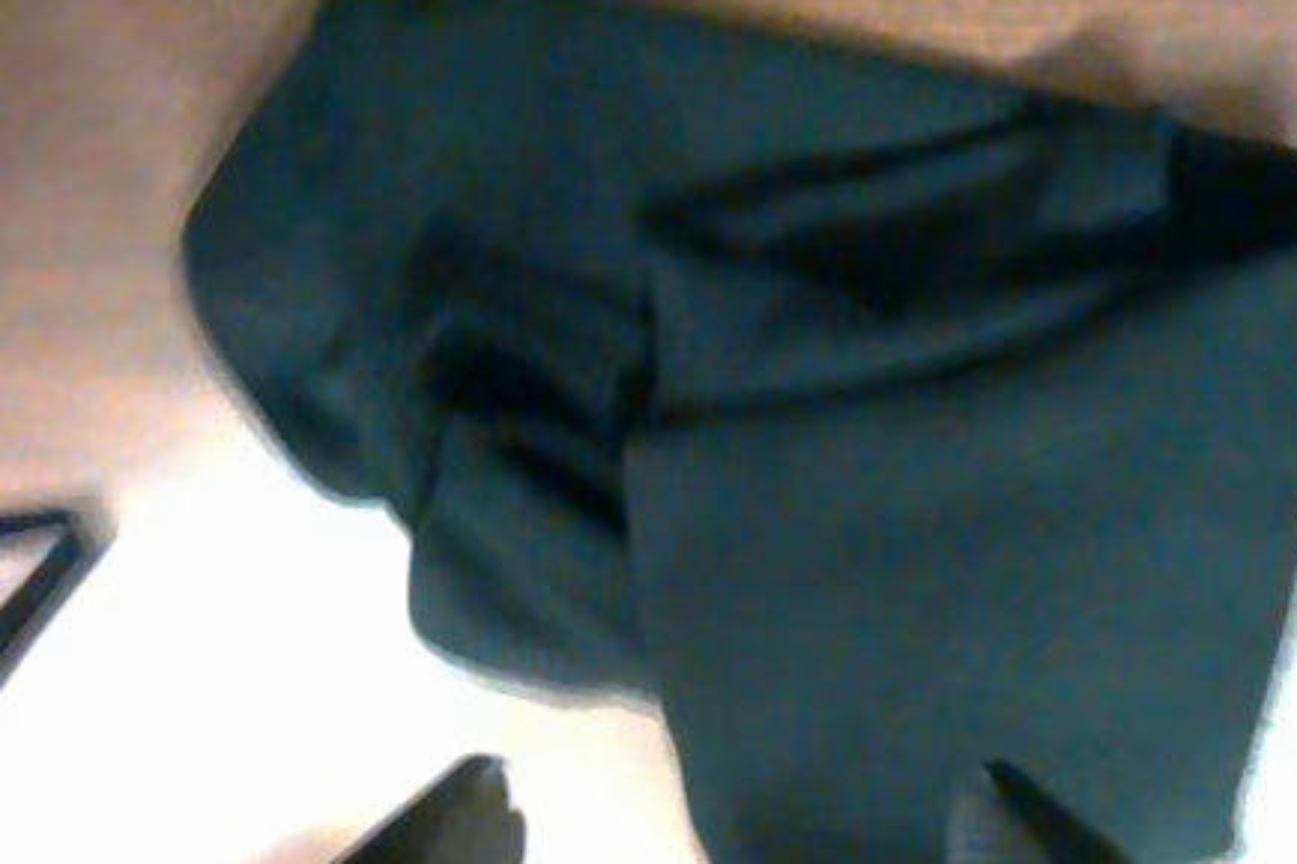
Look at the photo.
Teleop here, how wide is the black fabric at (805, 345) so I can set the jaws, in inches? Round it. The span of the black fabric at (805, 345) from edge to edge is 7 in.
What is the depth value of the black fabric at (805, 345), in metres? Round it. Seen from the camera, the black fabric at (805, 345) lies at a depth of 0.23 m.
